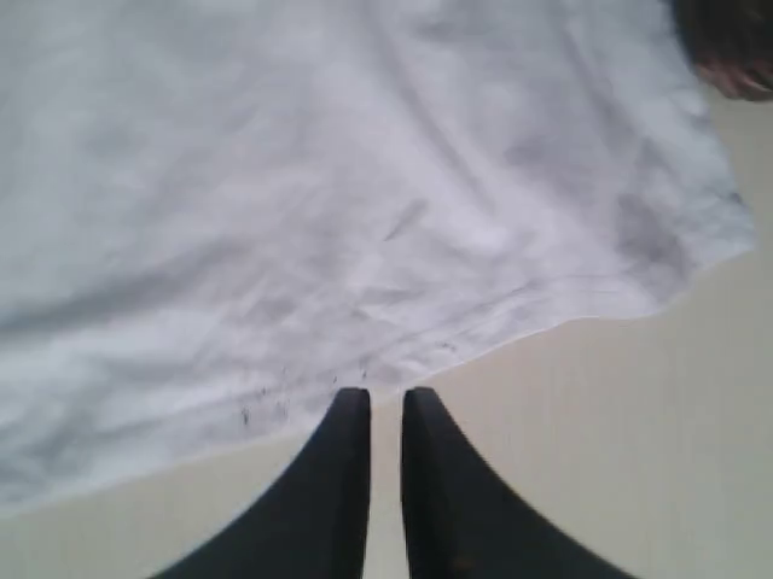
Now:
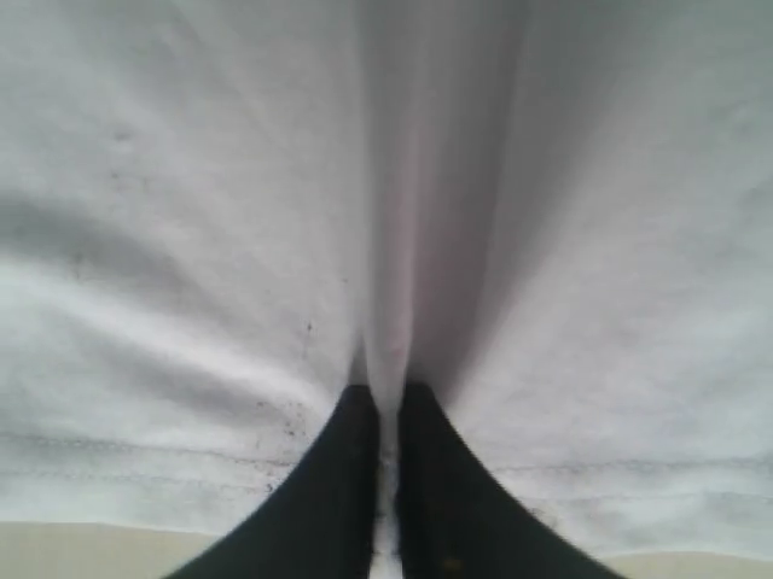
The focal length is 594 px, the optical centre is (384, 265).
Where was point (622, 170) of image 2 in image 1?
[347, 238]
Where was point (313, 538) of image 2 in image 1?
on the gripper
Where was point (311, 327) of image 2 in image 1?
[226, 348]
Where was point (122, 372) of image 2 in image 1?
[128, 403]
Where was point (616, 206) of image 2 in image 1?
[350, 253]
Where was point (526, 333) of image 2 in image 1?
[329, 320]
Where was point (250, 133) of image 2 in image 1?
[177, 262]
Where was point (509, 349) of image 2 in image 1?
[324, 330]
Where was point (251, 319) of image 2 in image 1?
[194, 353]
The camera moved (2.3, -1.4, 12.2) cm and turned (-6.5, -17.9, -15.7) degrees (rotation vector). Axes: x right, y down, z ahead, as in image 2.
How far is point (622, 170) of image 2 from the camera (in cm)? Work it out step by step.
Match in image 1: (347, 238)
Lens distortion: small
Without the rotation = (347, 238) rotated by (6.5, 17.9, 15.7) degrees = (553, 185)
Parallax in x = 553 - 622 = -69 px
Pixels from centre = 553 - 384 = 169 px
Depth = (focal length * move right - pixels from centre * move ahead) / parallax = (594 * 2.3 - 169 * 12.2) / (-69) = (1366.2 - 2061.8) / (-69) = -695.6 / (-69) = 10.1 cm
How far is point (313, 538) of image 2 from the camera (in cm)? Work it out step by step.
Match in image 1: it moves with the camera, so can't triangulate
Estimated depth ~ 6.8 cm
